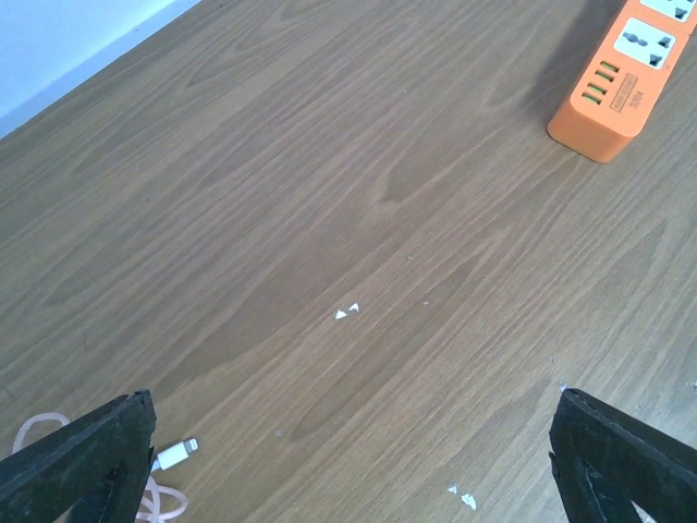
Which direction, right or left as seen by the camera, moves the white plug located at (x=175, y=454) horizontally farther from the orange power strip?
left
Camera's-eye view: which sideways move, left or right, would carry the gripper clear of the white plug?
right
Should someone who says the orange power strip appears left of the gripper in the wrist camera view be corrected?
yes
